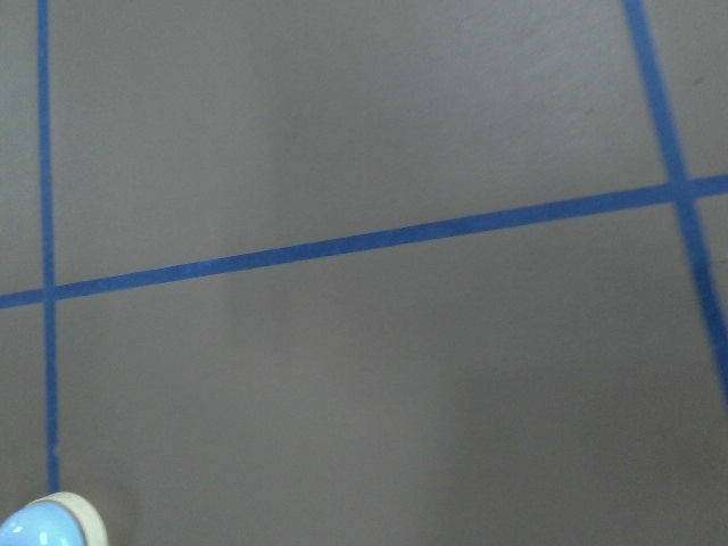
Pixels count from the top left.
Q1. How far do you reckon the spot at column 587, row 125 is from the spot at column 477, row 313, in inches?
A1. Approximately 4.7 in

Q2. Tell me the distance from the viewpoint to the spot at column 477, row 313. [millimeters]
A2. Approximately 290 mm

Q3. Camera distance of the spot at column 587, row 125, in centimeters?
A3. Approximately 29.0 cm

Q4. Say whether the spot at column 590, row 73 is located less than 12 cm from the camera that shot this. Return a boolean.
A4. False

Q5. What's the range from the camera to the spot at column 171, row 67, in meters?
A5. Approximately 0.364 m

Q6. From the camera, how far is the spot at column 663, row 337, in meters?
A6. Approximately 0.266 m

